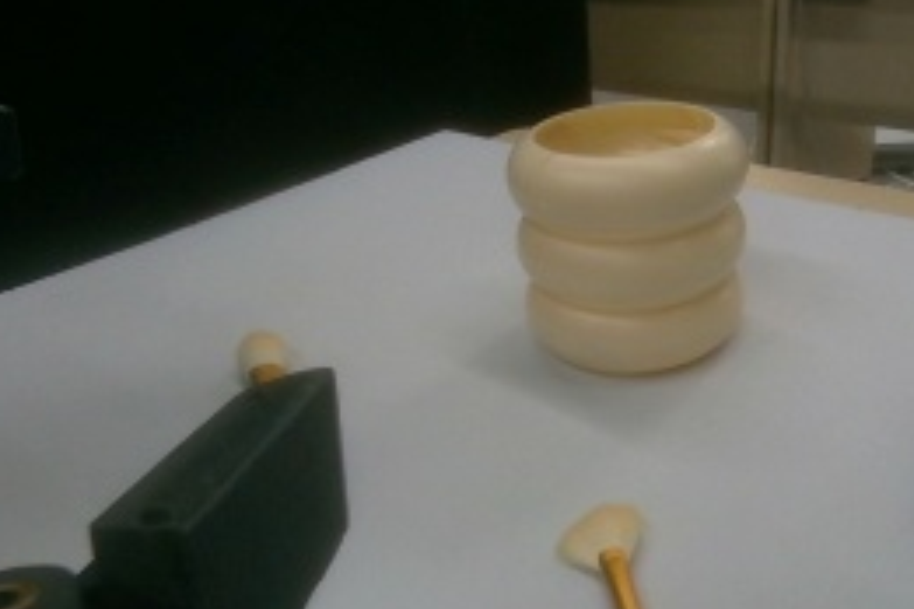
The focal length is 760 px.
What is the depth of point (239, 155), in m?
0.81
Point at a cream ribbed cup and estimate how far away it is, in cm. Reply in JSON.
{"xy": [628, 173], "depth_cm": 28.7}
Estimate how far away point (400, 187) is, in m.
0.58
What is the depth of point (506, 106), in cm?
119.9
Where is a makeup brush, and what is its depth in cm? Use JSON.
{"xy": [597, 544], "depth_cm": 25.2}
